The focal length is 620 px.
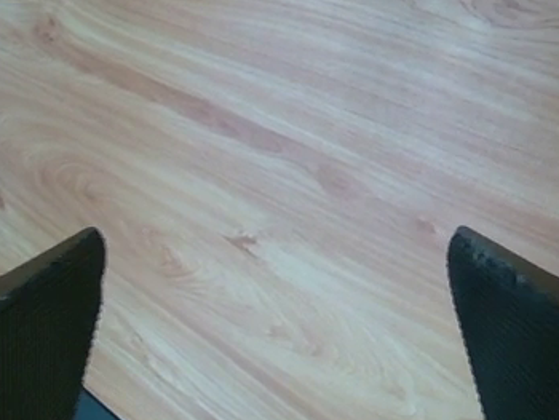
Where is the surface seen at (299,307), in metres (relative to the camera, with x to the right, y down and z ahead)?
(0.011, 0.051, 0.334)

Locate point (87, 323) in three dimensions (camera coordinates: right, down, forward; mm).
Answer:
(-41, 24, 136)

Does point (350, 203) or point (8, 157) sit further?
point (8, 157)

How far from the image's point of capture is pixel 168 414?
441mm

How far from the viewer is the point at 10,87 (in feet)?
1.46

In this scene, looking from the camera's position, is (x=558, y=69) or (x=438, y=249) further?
(x=438, y=249)

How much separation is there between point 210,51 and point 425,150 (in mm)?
127

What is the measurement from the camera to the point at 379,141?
27.3 centimetres

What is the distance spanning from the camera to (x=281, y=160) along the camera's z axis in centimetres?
31.1

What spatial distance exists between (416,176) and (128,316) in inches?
9.91

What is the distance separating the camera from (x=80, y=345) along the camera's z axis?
0.13m

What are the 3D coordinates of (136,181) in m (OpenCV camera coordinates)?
(-0.089, -0.018, 0.387)

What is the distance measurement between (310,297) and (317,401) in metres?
0.06

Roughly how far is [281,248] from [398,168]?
85 mm

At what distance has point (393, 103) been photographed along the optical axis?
26.3cm

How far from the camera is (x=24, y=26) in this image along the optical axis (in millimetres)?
413

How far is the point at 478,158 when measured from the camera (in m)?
0.25

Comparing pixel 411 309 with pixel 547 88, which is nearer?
pixel 547 88

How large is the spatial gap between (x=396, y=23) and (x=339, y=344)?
0.539 ft

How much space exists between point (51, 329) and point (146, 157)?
26.8cm

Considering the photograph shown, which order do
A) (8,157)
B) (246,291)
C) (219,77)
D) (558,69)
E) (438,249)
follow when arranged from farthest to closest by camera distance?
1. (8,157)
2. (246,291)
3. (219,77)
4. (438,249)
5. (558,69)

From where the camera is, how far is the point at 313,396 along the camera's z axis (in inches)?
13.66

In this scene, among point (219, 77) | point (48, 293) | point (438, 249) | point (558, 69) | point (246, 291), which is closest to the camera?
point (48, 293)
